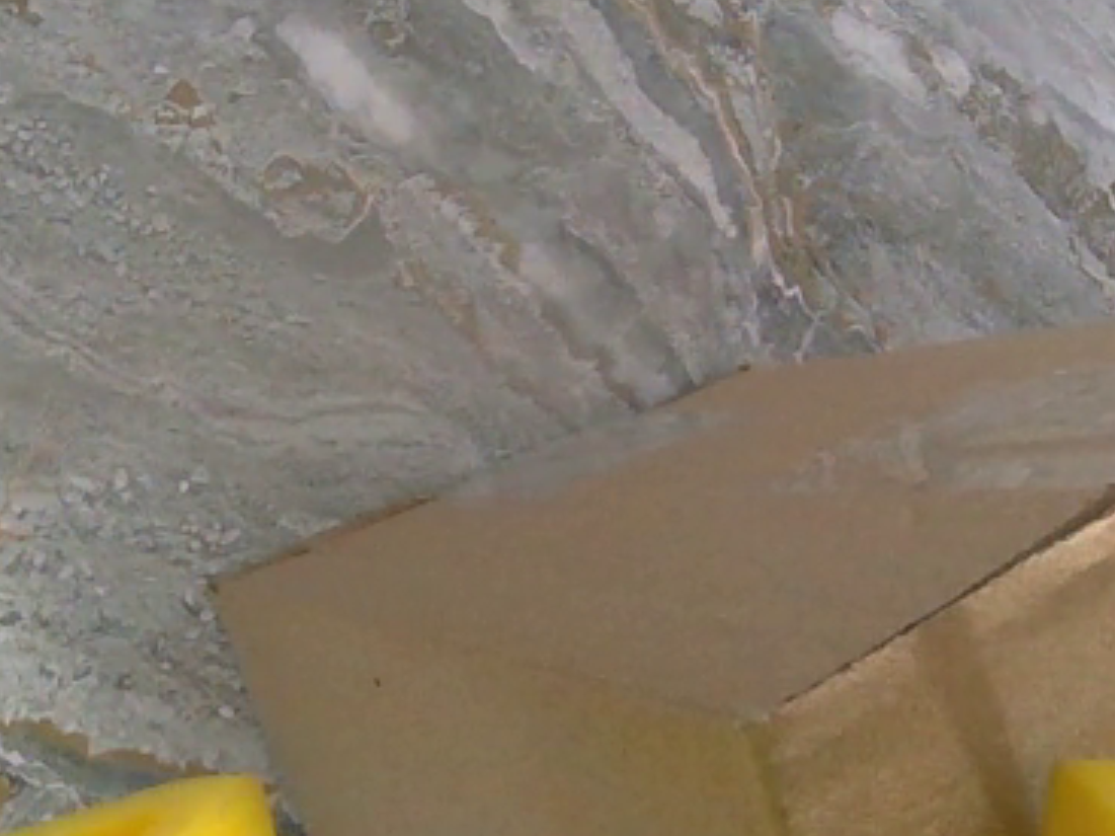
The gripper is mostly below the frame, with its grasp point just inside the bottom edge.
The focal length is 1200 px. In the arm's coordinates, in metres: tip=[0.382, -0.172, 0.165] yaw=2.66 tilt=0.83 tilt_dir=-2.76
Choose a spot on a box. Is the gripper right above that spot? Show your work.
Box: pixel (666, 731)
Spot straight below the gripper: (648, 833)
Error right in the image ~ 0.003 m
Error up in the image ~ 0.008 m
Image right, in the arm's axes = (cos(yaw), sin(yaw)) = (cos(2.66), sin(2.66)) = (-0.886, 0.463)
Image up, in the arm's axes = (-sin(yaw), cos(yaw)) = (-0.463, -0.886)
Move = error right * image right + error up * image up = 0.003 * (-0.886, 0.463) + 0.008 * (-0.463, -0.886) = (-0.006, -0.006) m
Goal = tip + move = (0.382, -0.172) + (-0.006, -0.006) = (0.376, -0.178) m
Length of the move = sqrt((-0.006)**2 + (-0.006)**2) = 0.008 m
Lined up (within 0.02 m)? 0.008 < 0.02, so yes
